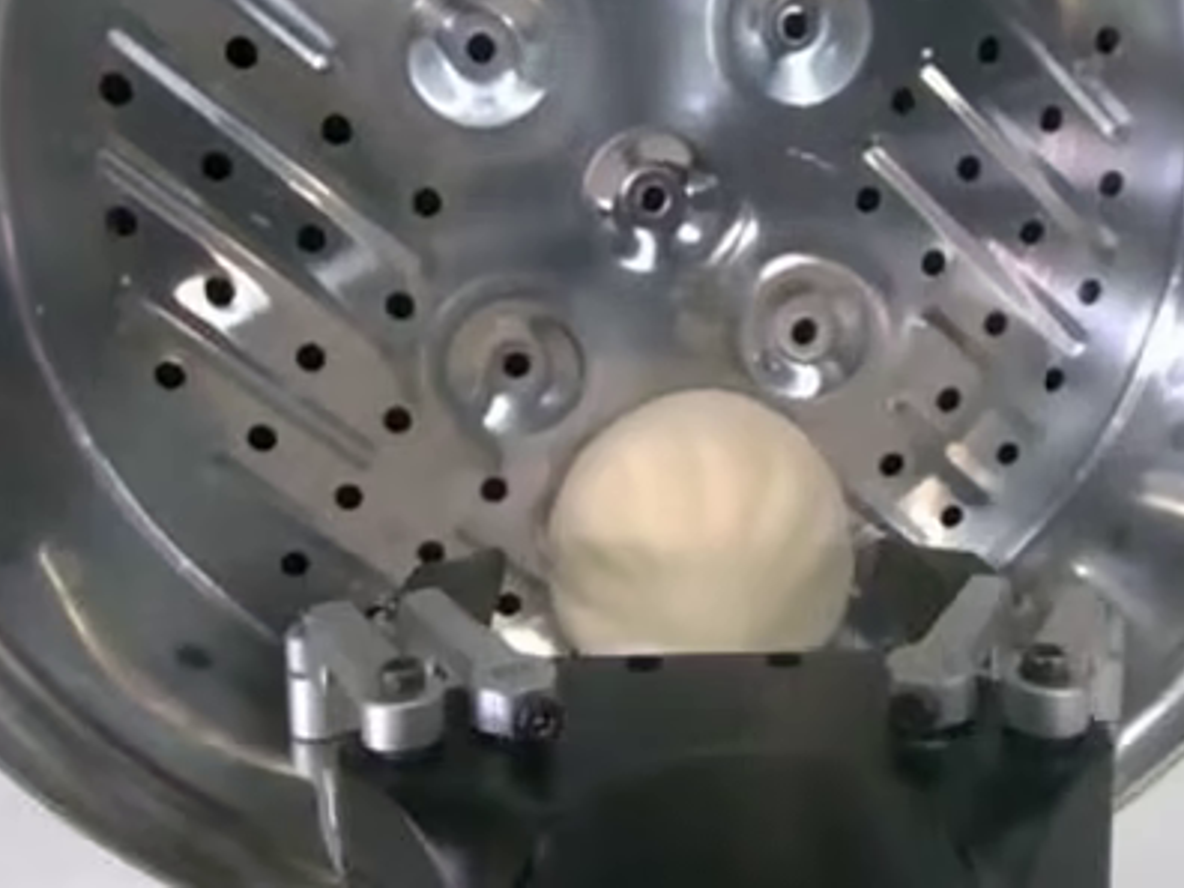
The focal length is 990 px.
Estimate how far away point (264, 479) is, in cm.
23.3
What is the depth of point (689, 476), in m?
0.24
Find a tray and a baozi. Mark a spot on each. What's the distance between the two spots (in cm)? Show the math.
Tray: pixel (309, 237), depth ≈ 22.3 cm
Baozi: pixel (701, 536), depth ≈ 24.0 cm
Gap in the image plane ≈ 11.4 cm
Depth gap = 24.0 - 22.3 = 1.7 cm
Distance = √(gap in the image plane² + depth gap²) = √(11.4² + 1.7²) = 11.5 cm
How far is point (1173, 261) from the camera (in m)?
0.26
